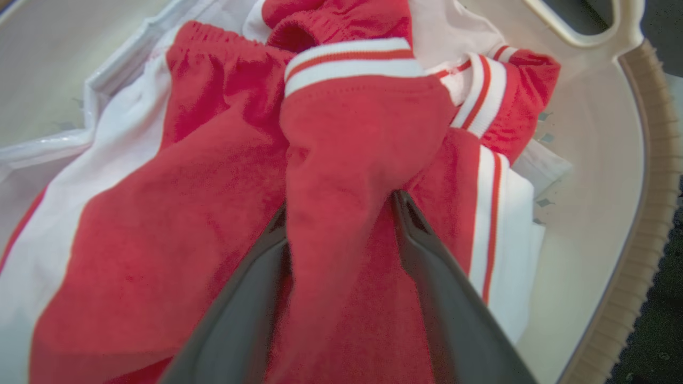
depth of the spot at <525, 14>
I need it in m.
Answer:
0.121 m.
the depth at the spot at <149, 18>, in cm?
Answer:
10.6 cm.
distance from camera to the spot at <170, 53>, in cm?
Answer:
10.3 cm.
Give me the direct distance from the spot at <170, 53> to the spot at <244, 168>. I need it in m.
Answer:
0.058 m.
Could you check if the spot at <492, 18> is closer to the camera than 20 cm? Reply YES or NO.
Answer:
YES.
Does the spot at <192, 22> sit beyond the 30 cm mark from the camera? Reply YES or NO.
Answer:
NO.
